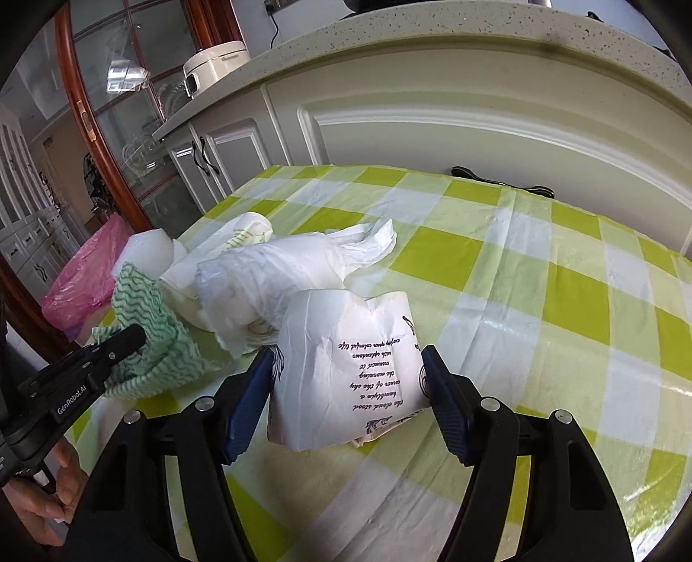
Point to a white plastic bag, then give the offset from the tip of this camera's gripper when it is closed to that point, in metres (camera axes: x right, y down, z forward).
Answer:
(276, 276), offset (-0.037, -0.041, 0.002)

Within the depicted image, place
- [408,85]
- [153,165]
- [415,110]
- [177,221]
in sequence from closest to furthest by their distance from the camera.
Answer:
1. [408,85]
2. [415,110]
3. [153,165]
4. [177,221]

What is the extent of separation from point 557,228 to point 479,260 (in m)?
0.095

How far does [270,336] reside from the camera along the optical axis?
148mm

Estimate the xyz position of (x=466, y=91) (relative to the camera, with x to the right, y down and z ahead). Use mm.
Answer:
(125, -204, 205)

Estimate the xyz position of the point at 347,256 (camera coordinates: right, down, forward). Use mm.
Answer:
(0, -19, 174)

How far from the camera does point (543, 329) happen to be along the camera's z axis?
13.0 cm

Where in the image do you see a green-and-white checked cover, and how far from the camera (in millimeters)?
[541,281], 151 millimeters

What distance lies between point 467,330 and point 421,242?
8.7cm

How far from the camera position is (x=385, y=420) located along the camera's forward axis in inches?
3.62

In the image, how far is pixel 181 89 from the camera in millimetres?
821

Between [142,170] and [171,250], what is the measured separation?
3.653 feet

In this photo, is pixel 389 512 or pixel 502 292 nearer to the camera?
pixel 389 512

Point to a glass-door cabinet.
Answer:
(113, 107)

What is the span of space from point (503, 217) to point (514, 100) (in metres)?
0.130

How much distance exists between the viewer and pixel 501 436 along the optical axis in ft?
0.189

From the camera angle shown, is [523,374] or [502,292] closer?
[523,374]

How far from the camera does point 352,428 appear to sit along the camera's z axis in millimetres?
89

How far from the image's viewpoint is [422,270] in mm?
184

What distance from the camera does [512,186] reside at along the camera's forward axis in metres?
0.242

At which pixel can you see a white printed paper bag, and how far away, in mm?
(346, 372), 94 mm
